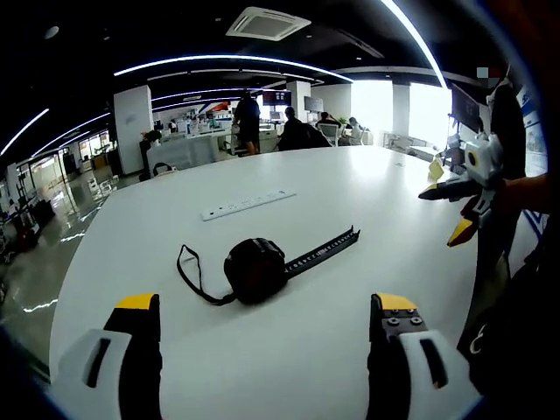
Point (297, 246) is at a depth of 36 cm.
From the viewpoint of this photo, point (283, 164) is 88 cm away.
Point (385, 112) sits 431 cm from the camera.
